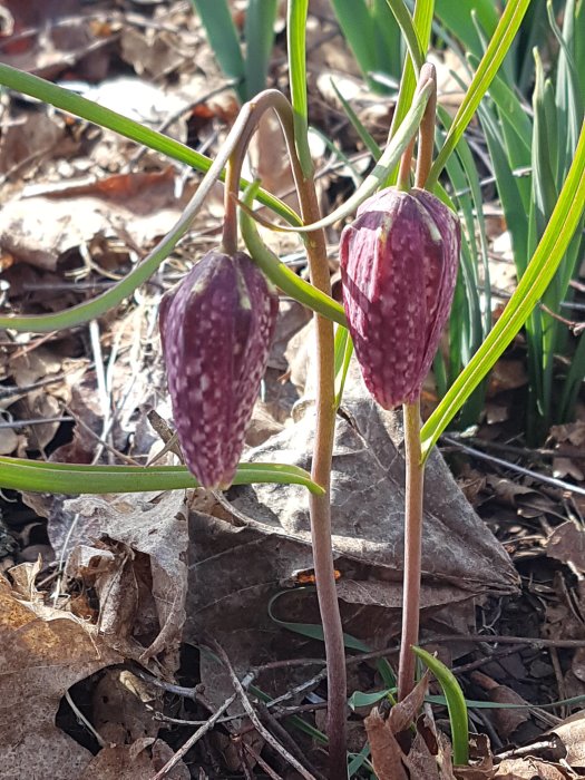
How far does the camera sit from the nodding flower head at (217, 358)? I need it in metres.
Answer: 0.219 m from the camera.
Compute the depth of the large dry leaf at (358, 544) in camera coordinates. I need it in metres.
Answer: It's roughly 0.313 m from the lens.
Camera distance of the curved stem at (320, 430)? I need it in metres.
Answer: Somewhere near 0.252 m.
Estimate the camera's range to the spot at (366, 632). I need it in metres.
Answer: Roughly 0.315 m.
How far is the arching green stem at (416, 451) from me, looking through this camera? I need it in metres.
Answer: It's about 0.253 m away.
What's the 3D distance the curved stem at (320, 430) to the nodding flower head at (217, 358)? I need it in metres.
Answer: I'd say 0.039 m.
